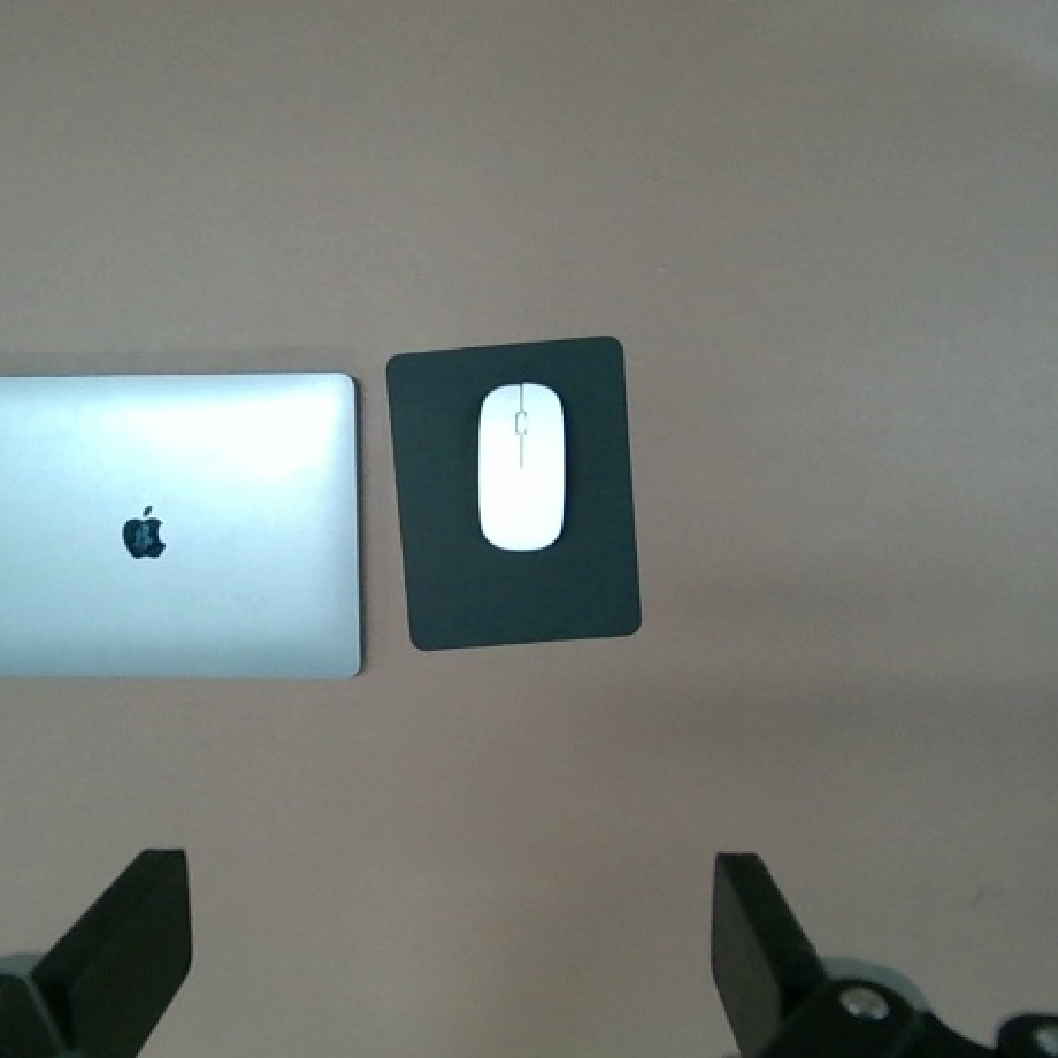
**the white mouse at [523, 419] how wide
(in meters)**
I'd estimate 0.06 meters.

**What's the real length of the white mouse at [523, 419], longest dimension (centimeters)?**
Probably 11 centimeters.

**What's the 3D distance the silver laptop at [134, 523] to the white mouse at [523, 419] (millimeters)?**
~282 millimeters

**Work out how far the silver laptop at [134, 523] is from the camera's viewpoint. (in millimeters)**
624 millimeters from the camera.

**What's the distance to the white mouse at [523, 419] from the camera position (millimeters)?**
Its depth is about 603 millimeters.

